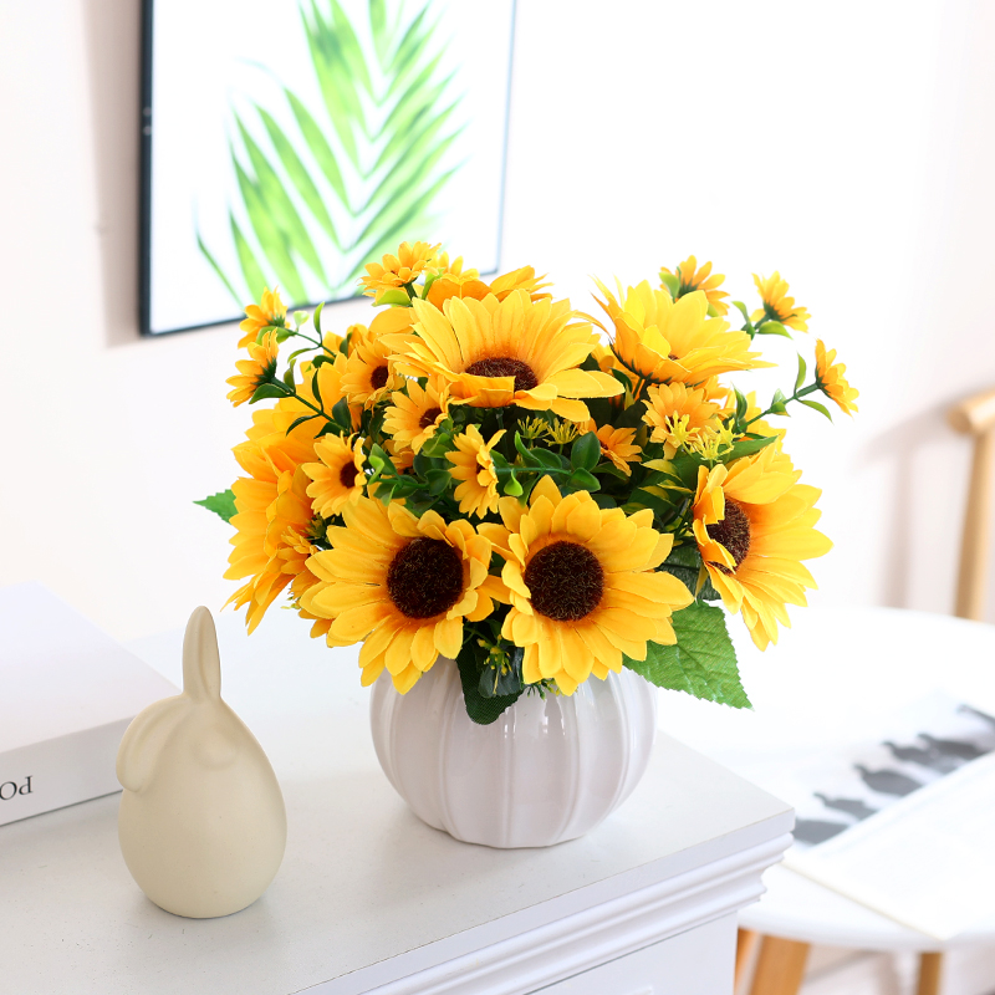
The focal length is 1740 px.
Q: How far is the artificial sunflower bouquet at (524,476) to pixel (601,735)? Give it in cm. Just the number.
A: 13.2
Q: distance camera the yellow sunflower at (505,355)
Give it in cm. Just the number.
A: 75.3
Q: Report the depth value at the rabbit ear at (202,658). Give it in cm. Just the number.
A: 76.7
